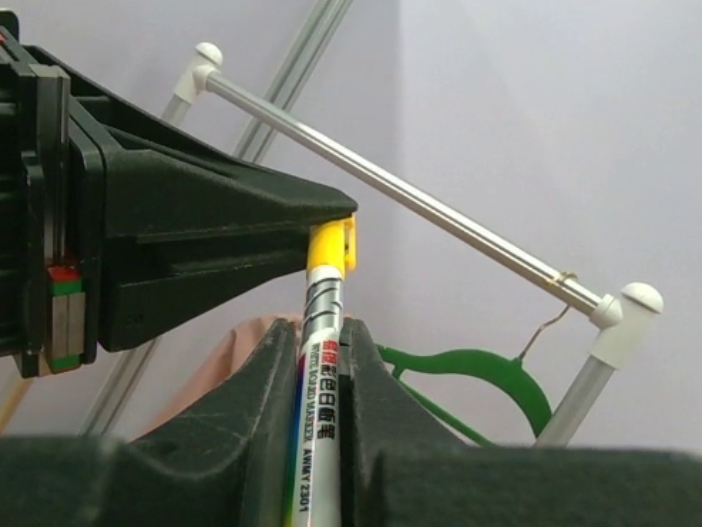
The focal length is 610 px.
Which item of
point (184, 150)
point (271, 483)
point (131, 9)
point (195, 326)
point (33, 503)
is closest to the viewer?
point (33, 503)

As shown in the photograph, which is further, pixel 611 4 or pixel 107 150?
pixel 611 4

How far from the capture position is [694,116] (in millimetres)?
657

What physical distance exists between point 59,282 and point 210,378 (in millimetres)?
375

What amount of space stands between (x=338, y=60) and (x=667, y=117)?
0.421m

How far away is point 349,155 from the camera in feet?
1.809

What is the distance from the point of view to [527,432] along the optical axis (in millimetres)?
485

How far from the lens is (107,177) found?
13.3cm

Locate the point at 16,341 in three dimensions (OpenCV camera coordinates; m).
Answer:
(-0.082, 0.019, 0.149)

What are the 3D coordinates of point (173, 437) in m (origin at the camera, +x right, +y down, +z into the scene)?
(-0.022, 0.022, 0.077)

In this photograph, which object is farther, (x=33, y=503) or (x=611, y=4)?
(x=611, y=4)

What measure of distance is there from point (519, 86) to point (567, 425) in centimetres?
44.3

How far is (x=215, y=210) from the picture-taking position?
0.510ft

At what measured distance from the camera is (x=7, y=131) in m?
0.127

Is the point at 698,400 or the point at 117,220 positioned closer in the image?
the point at 117,220

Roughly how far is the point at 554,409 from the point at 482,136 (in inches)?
15.55

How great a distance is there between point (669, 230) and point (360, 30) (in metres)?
0.468

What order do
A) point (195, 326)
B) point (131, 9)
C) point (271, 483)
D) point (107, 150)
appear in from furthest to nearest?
1. point (195, 326)
2. point (131, 9)
3. point (107, 150)
4. point (271, 483)

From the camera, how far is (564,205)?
2.311ft

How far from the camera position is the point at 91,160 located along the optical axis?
0.428 feet

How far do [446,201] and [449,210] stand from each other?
10.19 inches

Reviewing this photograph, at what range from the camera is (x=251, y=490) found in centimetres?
7.2

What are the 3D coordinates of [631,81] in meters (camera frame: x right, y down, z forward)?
(0.316, -0.205, 0.686)
